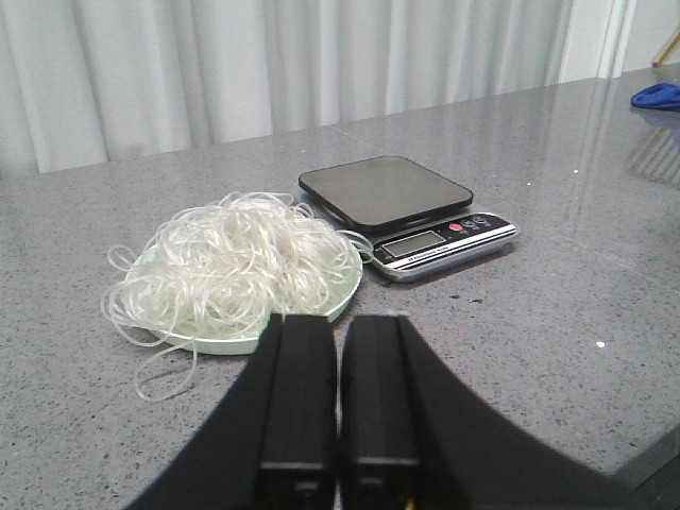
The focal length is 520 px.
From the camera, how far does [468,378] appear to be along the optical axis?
13.10 inches

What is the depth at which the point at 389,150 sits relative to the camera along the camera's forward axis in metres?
0.741

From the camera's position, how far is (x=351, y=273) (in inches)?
15.65

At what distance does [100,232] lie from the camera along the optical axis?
52.1 centimetres

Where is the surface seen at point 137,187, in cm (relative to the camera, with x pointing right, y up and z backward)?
(-24.3, 5.3, -62.6)

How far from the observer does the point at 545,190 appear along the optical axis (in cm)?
60.2

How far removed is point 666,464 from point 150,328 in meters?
0.310

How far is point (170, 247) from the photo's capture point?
14.55 inches

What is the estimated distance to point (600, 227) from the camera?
516 mm

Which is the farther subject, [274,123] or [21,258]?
[274,123]

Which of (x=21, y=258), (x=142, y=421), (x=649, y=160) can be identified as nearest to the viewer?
(x=142, y=421)

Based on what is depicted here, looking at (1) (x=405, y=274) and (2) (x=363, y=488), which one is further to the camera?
(1) (x=405, y=274)

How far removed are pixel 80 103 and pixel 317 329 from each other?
0.668 metres

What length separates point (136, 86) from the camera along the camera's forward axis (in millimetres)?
705

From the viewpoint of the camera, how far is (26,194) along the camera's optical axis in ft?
2.003

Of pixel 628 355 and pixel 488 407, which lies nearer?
pixel 488 407

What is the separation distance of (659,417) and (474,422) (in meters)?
0.293

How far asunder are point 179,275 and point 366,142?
1.549 ft

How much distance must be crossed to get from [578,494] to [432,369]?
3.4 centimetres

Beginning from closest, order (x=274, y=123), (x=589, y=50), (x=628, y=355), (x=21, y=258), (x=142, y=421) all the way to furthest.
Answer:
(x=142, y=421) < (x=628, y=355) < (x=21, y=258) < (x=274, y=123) < (x=589, y=50)

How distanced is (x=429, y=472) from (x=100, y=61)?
0.730 metres

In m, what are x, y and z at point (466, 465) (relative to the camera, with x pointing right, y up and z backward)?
(0.016, -0.029, -0.065)

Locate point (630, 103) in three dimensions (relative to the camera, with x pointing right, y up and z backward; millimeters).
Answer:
(527, 233, -957)
